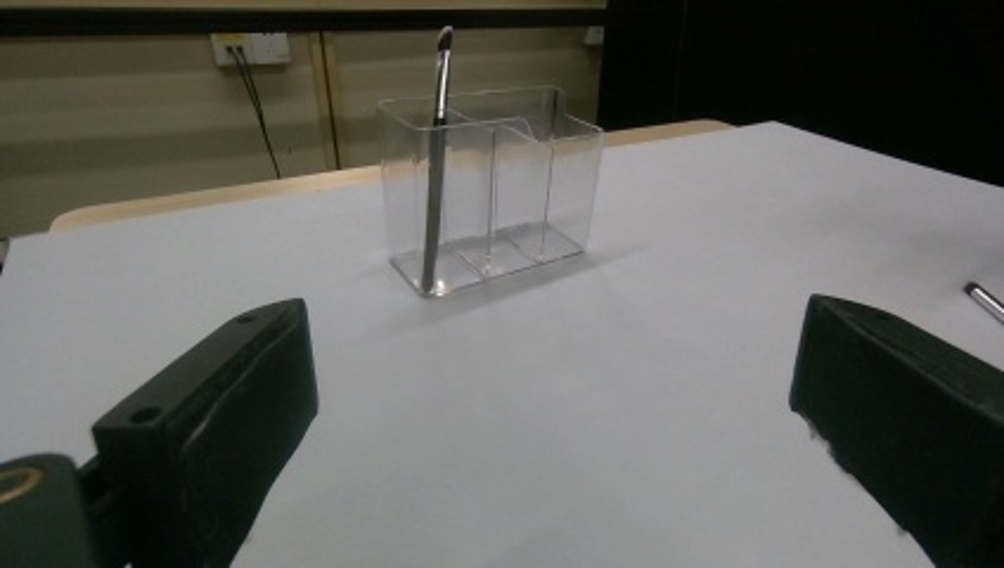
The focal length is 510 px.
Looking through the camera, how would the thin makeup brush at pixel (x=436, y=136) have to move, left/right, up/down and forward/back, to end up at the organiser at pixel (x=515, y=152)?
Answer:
1.5 inches to the right, then 0.0 inches down, then 1.2 inches forward
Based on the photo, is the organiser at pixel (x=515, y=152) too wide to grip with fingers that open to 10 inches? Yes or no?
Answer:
No
